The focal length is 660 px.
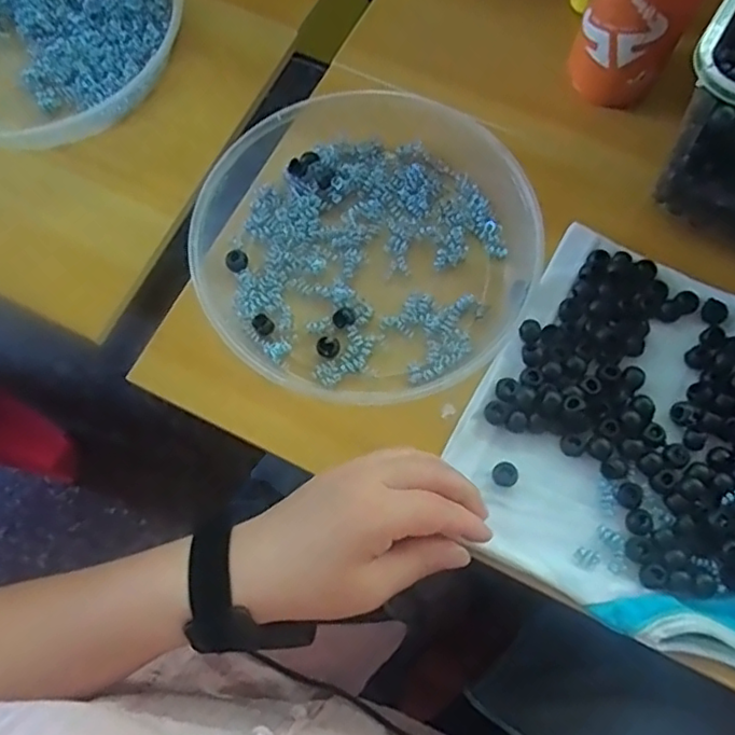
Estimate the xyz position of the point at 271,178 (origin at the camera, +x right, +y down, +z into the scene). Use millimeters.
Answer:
(-72, -140, 488)

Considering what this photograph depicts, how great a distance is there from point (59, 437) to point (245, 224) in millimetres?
562

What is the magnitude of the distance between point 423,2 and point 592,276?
0.278 metres

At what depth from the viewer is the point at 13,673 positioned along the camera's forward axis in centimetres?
32.1

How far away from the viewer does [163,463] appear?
3.165 feet

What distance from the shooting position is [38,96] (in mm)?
500

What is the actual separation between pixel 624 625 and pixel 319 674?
21.7 cm

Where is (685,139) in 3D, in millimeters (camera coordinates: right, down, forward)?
(193, -138, 397)

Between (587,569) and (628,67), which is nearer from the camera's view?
(587,569)

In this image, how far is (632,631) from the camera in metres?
0.380

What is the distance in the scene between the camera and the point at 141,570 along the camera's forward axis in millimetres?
349

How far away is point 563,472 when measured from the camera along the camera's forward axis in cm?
41.3

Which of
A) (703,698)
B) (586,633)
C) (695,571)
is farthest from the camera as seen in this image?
(586,633)

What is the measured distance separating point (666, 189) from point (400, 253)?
0.183m

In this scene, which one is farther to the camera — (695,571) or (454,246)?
(454,246)

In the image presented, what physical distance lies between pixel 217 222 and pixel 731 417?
36.7 cm

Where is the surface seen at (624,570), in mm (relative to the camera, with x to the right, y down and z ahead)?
(154, 122, 394)

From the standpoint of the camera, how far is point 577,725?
1.490 feet

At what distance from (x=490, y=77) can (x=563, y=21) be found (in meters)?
0.073

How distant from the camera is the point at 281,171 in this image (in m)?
0.485

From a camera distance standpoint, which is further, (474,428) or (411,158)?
(411,158)

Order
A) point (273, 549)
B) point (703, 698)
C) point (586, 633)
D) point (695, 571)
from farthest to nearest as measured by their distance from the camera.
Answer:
point (586, 633) → point (703, 698) → point (695, 571) → point (273, 549)

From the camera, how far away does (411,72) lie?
541 mm
